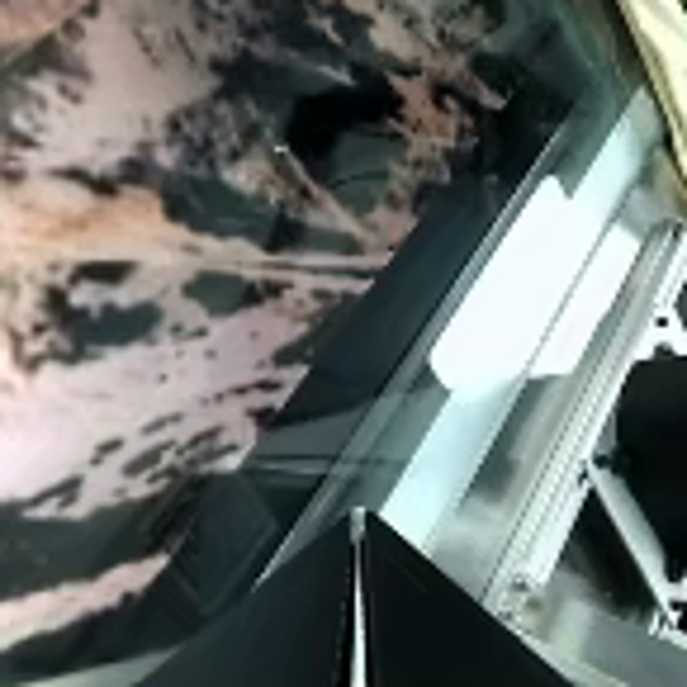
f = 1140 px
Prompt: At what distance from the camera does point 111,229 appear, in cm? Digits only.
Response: 41.8

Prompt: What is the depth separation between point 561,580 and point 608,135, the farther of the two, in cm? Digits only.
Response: 11.1

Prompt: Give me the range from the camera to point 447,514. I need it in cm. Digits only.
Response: 56.5

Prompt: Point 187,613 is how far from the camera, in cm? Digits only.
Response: 43.2

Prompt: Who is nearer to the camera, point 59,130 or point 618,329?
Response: point 59,130

